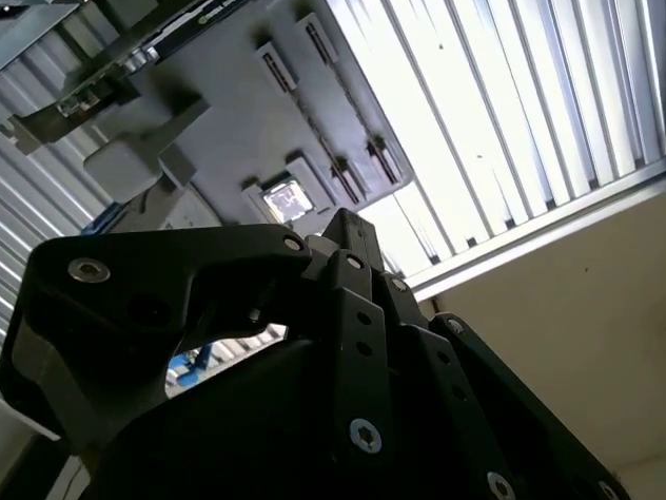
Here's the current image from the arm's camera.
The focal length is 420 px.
The vector from the surface at <486, 241> to the surface at <39, 217> has a length of 43.0 cm.
The actual distance between the surface at <366, 305> and the surface at <203, 318> is close to 3.7 cm.
The camera sees the surface at <86, 92> at a depth of 26.3 cm.
Given the surface at <39, 217> and the surface at <366, 305>, the farther one from the lens is the surface at <39, 217>.
When the surface at <486, 241> and the surface at <352, 134> are compared by camera distance, the farther is the surface at <486, 241>.
The z-distance from the camera to the surface at <203, 318> is 9.4 cm.
